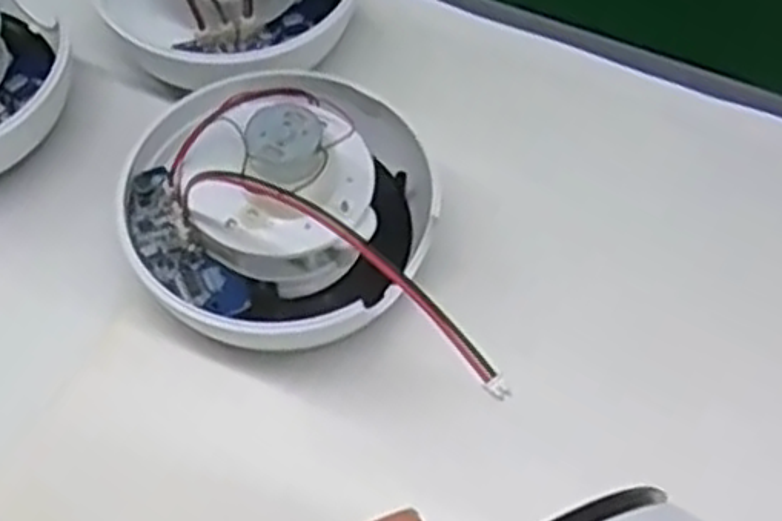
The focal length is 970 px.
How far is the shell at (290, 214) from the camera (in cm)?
32.8
